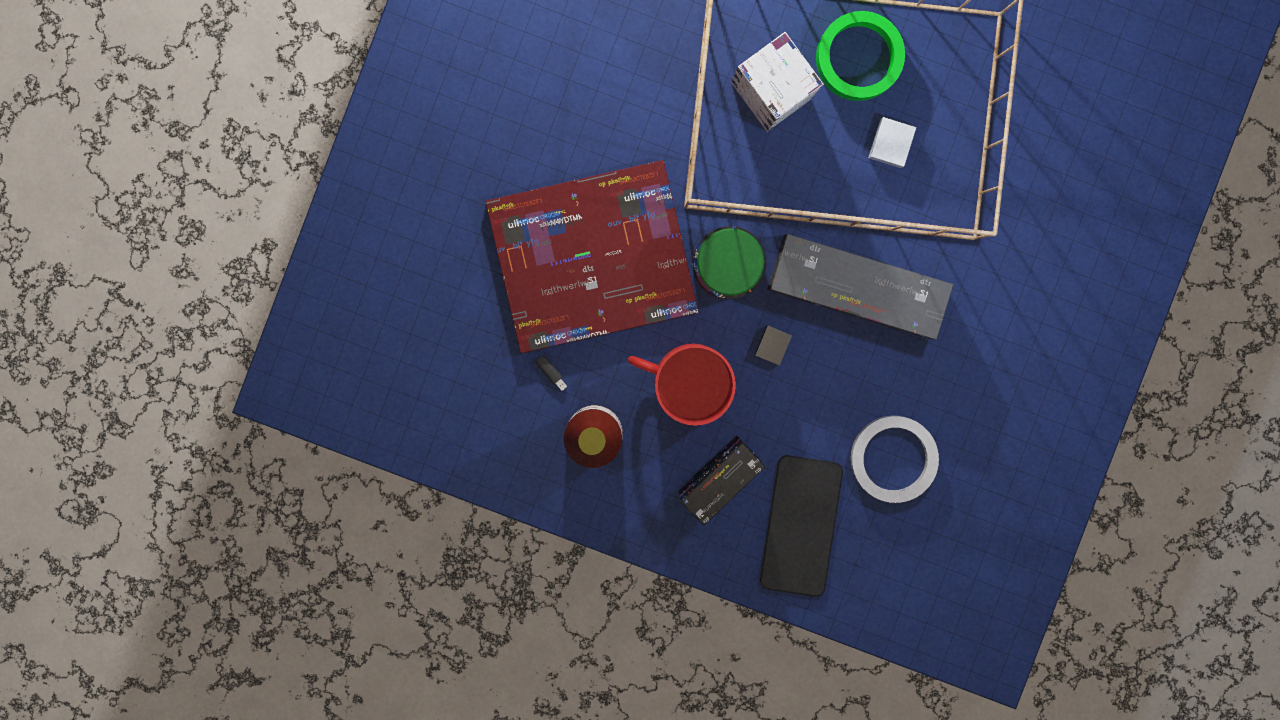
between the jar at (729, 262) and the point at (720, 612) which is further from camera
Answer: Measured from the camera, the farther of the jar at (729, 262) and the point at (720, 612) is the point at (720, 612).
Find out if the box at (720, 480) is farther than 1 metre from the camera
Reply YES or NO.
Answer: YES
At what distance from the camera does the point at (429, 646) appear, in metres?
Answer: The estimated depth of the point at (429, 646) from the camera is 3.6 metres.
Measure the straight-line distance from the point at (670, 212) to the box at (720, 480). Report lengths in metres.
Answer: The vector from the point at (670, 212) to the box at (720, 480) has a length of 0.3 metres.
